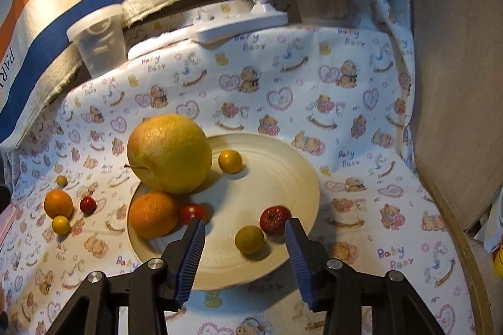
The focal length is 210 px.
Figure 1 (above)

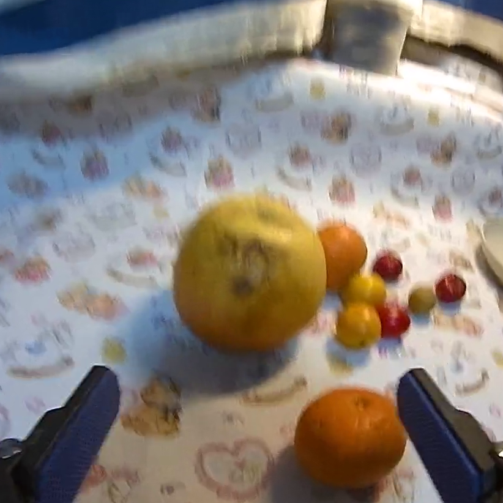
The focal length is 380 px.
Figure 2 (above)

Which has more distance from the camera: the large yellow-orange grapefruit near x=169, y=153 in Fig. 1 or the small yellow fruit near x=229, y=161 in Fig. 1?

The small yellow fruit, by depth.

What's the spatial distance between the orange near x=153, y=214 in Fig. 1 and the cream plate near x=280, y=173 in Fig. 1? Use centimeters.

approx 13.7 centimeters

